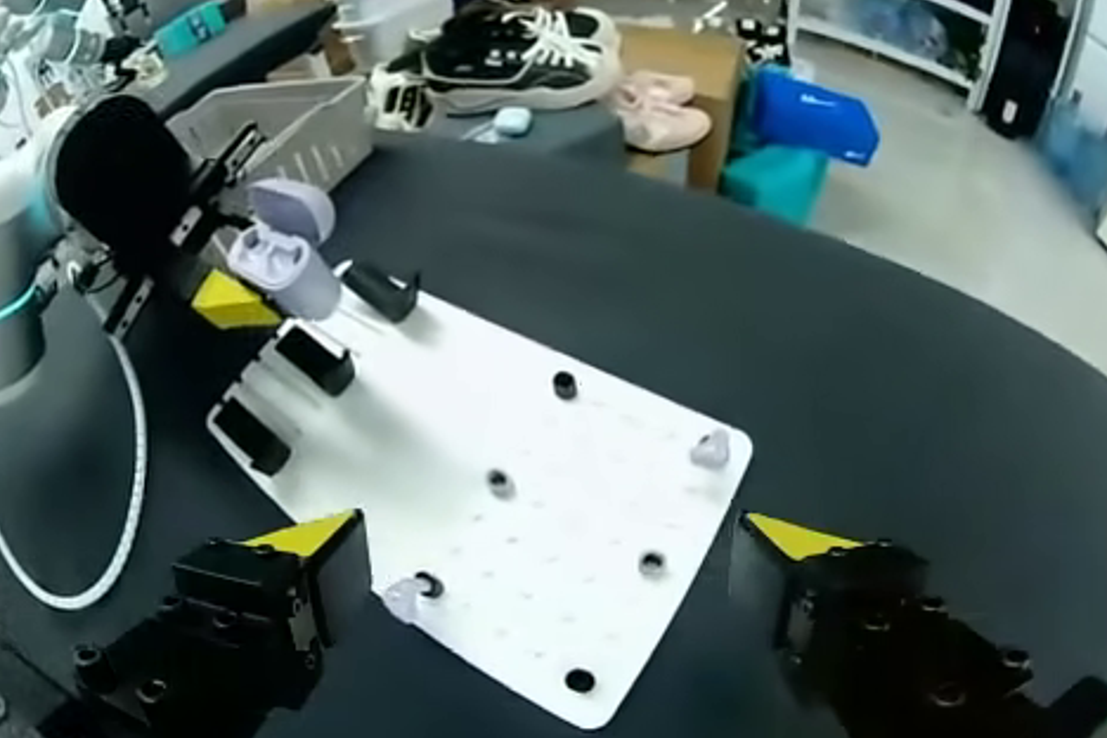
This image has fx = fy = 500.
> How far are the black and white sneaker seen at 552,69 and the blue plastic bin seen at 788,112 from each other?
approximately 28 inches
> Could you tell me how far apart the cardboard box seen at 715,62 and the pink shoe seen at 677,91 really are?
approximately 10 inches
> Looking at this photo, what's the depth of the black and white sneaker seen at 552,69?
approximately 25 inches
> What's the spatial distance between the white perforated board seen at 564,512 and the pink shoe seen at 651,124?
approximately 28 inches
